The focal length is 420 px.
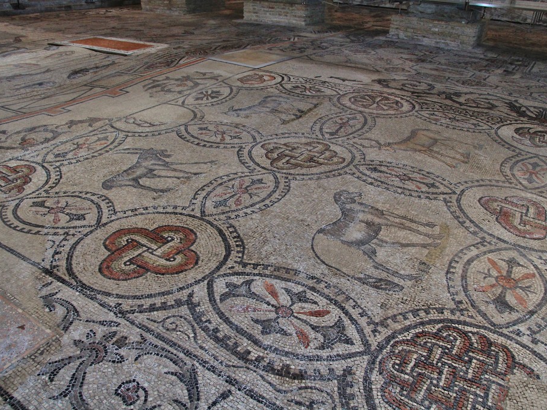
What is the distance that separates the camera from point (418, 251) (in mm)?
2399

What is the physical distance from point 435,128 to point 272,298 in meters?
2.79

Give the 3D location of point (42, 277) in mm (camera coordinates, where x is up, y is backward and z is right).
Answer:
(-369, -2166, -1183)

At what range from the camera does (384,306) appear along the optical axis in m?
2.03

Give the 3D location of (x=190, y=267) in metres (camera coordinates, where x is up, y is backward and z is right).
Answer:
(-0.33, -2.25, -0.44)

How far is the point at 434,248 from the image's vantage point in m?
2.43

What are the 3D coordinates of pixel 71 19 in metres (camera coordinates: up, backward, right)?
(4.36, -9.95, -4.76)

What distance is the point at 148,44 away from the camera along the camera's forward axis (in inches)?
285

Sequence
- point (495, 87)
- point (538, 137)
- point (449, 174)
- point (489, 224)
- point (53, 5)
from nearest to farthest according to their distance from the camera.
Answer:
point (489, 224) → point (449, 174) → point (538, 137) → point (495, 87) → point (53, 5)

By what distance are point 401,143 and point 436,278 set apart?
1811mm

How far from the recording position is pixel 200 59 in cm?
632

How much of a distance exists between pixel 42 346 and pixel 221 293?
0.80m

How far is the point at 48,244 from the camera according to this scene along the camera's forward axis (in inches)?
94.9

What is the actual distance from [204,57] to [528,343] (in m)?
5.85

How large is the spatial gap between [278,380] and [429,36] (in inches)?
302

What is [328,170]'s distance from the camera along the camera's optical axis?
3.25m

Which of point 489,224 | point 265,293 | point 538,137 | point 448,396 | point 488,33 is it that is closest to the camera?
point 448,396

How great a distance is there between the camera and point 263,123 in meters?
4.13

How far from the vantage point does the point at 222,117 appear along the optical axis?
4.25 metres

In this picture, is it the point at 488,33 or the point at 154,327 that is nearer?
the point at 154,327

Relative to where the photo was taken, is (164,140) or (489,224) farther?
(164,140)

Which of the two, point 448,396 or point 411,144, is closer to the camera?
point 448,396

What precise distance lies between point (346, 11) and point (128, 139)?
9885 mm
